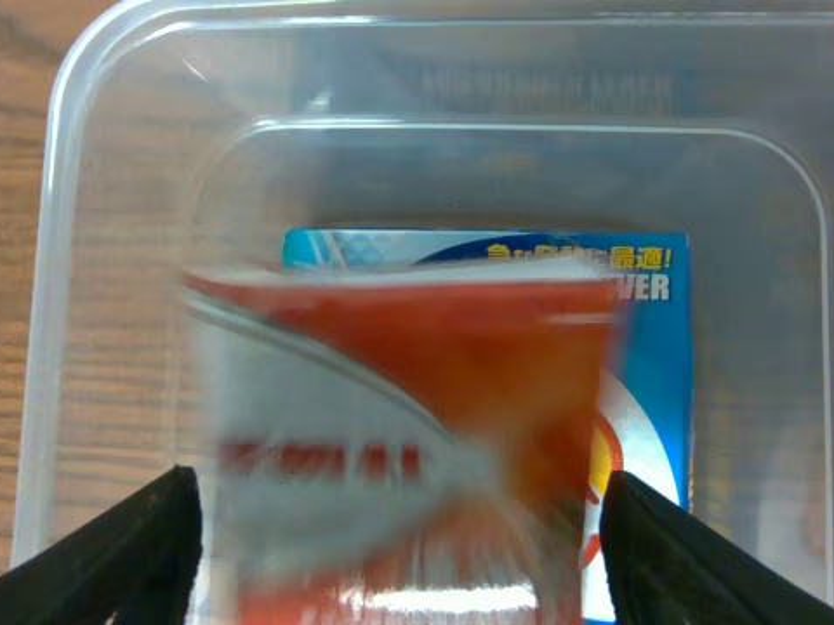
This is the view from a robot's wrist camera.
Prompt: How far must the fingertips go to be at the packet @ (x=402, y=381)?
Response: 0.9 inches.

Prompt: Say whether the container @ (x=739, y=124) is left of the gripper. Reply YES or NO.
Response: NO.

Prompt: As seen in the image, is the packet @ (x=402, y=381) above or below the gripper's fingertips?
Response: In the image, the packet @ (x=402, y=381) is above the gripper's fingertips.

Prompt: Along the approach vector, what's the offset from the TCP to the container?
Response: Estimated 4.1 inches.

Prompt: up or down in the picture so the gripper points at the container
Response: It's up.

